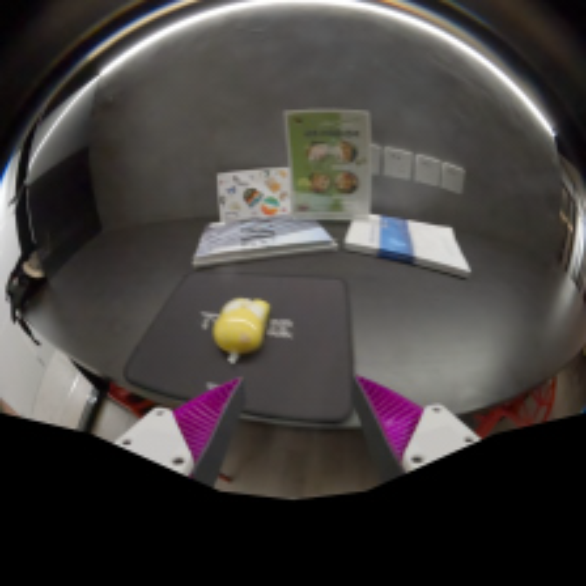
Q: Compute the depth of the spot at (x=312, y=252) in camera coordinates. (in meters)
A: 0.480 m.
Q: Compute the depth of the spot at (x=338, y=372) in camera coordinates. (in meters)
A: 0.248 m.
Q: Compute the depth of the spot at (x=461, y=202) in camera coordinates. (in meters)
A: 0.563 m.
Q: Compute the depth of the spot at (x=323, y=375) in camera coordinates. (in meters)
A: 0.247 m.
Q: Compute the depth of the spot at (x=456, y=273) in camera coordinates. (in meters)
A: 0.408 m.
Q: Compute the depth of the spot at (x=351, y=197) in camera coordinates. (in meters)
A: 0.561 m.
